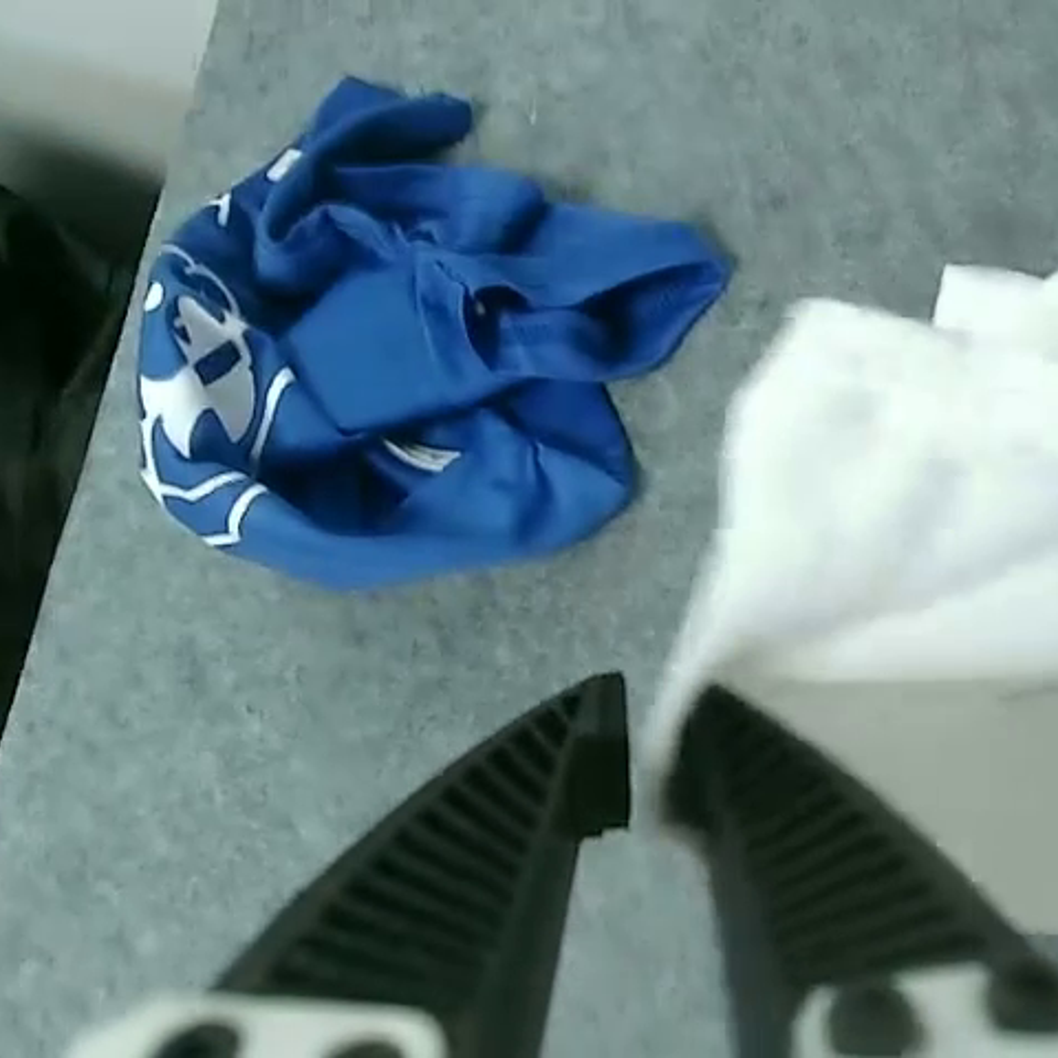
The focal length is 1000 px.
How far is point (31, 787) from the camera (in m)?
0.313
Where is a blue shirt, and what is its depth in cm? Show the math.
Location: (382, 351)
Edge pixels: (305, 578), (486, 168)
Size in pixels = √((486 - 305)² + (578 - 168)²) = 448 px
Actual size ≈ 13.0 cm
Depth = focal length × actual size / size in pixels = 1000 × 13.0 / 448 = 29.0 cm
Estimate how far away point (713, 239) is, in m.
0.291
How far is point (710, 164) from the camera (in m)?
0.296
